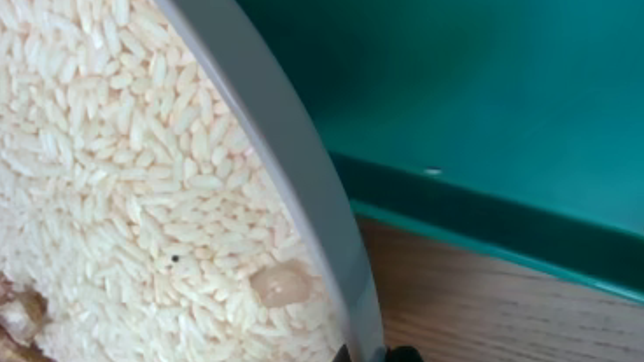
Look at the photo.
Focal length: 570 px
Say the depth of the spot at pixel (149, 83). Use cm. ~10.2 centimeters.
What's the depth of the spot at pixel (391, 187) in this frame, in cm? ~22.0 centimeters.
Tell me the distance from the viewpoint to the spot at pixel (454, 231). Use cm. ~20.5 centimeters.
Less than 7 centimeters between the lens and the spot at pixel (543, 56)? No.
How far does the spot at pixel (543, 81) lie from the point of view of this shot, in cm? ~17.9 centimeters.
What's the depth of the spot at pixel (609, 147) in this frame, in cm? ~17.6 centimeters.
